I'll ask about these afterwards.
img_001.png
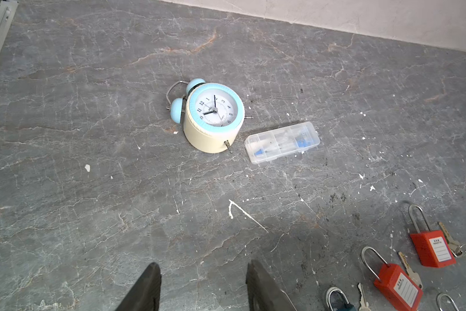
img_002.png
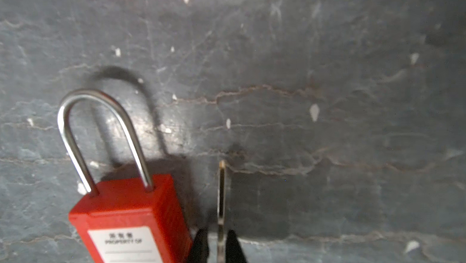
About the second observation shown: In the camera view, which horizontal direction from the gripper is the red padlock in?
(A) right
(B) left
B

